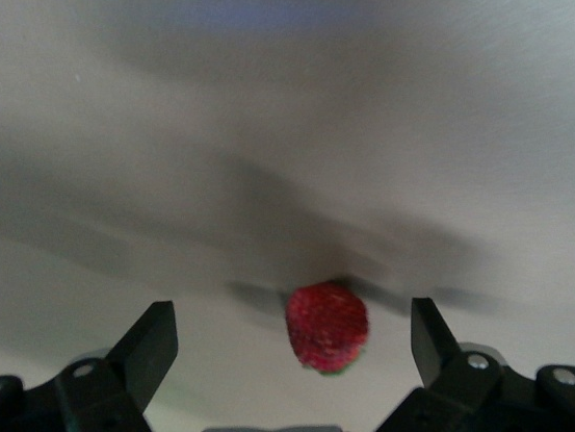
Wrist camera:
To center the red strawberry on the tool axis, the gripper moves 1.3 cm right and 1.2 cm up.
